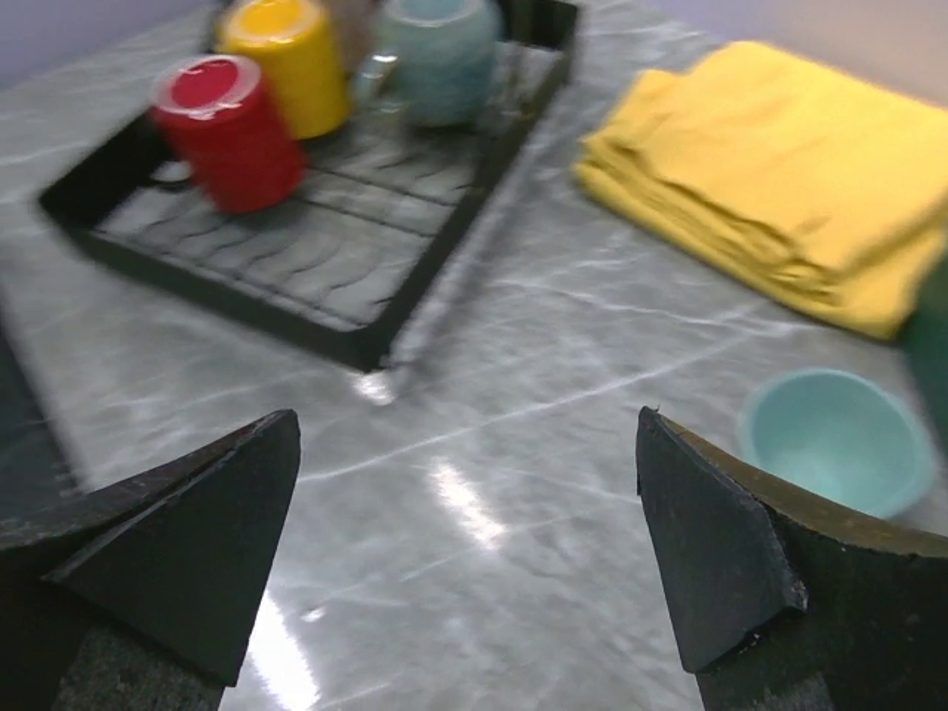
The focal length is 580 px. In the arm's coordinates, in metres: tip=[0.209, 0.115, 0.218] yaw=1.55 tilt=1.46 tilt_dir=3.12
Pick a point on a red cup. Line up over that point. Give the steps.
Red cup: at (215, 114)
Going straight down, the gripper lands at: (501, 594)
Offset right in the image ≈ -0.191 m
Offset up in the image ≈ 0.294 m
Image right, in the arm's axes = (cos(yaw), sin(yaw)) = (cos(1.55), sin(1.55)) = (0.021, 1.000)
Image up, in the arm's axes = (-sin(yaw), cos(yaw)) = (-1.000, 0.021)
Move = offset right × image right + offset up × image up = -0.191 × (0.021, 1.000) + 0.294 × (-1.000, 0.021) = (-0.298, -0.185) m
Goal = tip + move = (0.209, 0.115) + (-0.298, -0.185) = (-0.089, -0.070) m
Distance to move = √((-0.298)² + (-0.185)²) = 0.351 m
Lined up to begin with (within 0.02 m)? 0.351 ≥ 0.02, so no
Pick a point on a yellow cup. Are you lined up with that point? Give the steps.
Yellow cup: at (285, 36)
Going straight down, the gripper lands at: (501, 594)
Offset right in the image ≈ -0.159 m
Offset up in the image ≈ 0.389 m
Image right, in the arm's axes = (cos(yaw), sin(yaw)) = (cos(1.55), sin(1.55)) = (0.021, 1.000)
Image up, in the arm's axes = (-sin(yaw), cos(yaw)) = (-1.000, 0.021)
Move = offset right × image right + offset up × image up = -0.159 × (0.021, 1.000) + 0.389 × (-1.000, 0.021) = (-0.392, -0.151) m
Goal = tip + move = (0.209, 0.115) + (-0.392, -0.151) = (-0.183, -0.036) m
Distance to move = √((-0.392)² + (-0.151)²) = 0.420 m
Lined up (within 0.02 m)? 0.420 ≥ 0.02, so no
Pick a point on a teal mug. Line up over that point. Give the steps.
Teal mug: at (433, 62)
Going straight down, the gripper lands at: (501, 594)
Offset right in the image ≈ -0.045 m
Offset up in the image ≈ 0.376 m
Image right, in the arm's axes = (cos(yaw), sin(yaw)) = (cos(1.55), sin(1.55)) = (0.021, 1.000)
Image up, in the arm's axes = (-sin(yaw), cos(yaw)) = (-1.000, 0.021)
Move = offset right × image right + offset up × image up = -0.045 × (0.021, 1.000) + 0.376 × (-1.000, 0.021) = (-0.377, -0.037) m
Goal = tip + move = (0.209, 0.115) + (-0.377, -0.037) = (-0.168, 0.078) m
Distance to move = √((-0.377)² + (-0.037)²) = 0.379 m
Lined up to begin with (within 0.02 m)? 0.379 ≥ 0.02, so no
